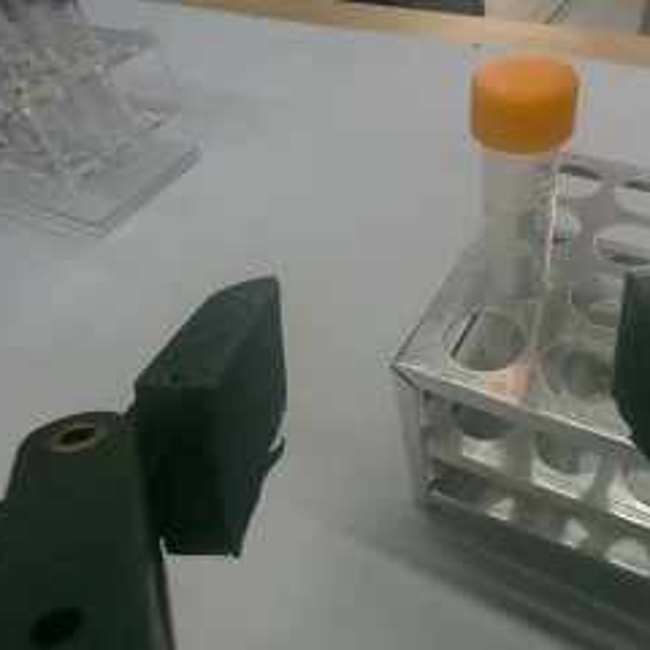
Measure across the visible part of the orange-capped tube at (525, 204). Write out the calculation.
True size ≈ 5.5 cm
Endpoints: (525, 58), (525, 299)
Apparent size = 299 − 58 = 241 px
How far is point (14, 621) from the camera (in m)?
0.05
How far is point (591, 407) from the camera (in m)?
0.13
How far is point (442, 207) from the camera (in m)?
0.30
